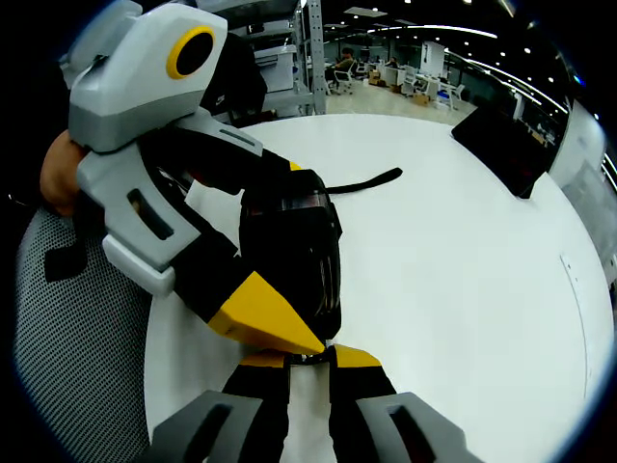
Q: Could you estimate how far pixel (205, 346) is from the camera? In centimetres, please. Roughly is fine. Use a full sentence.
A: Pixel (205, 346) is at a depth of 13 cm.
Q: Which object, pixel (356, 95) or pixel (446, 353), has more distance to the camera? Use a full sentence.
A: Comparing pixel (446, 353) and pixel (356, 95), the more distant object is pixel (356, 95).
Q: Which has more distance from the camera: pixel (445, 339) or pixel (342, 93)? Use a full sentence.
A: Given pixel (342, 93) and pixel (445, 339), the farther one from the lens is pixel (342, 93).
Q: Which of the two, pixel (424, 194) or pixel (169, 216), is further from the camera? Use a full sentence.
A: Depth comparison of pixel (424, 194) and pixel (169, 216): the farther is pixel (424, 194).
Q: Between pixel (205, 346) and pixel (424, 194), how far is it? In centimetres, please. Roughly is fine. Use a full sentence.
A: The 3D distance between pixel (424, 194) and pixel (205, 346) comes to 28 cm.
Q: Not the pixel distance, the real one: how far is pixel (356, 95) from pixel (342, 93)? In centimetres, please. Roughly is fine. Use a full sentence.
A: The distance of pixel (356, 95) from pixel (342, 93) is about 27 cm.
